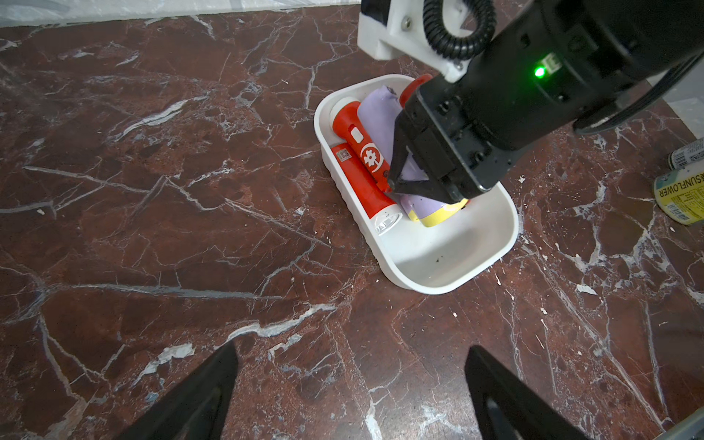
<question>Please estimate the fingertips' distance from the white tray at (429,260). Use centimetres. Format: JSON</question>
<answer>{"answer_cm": 23.3}</answer>
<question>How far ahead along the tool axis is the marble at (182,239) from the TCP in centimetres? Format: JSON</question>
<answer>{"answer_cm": 17.8}</answer>
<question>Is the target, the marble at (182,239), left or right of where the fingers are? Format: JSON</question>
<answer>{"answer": "left"}</answer>
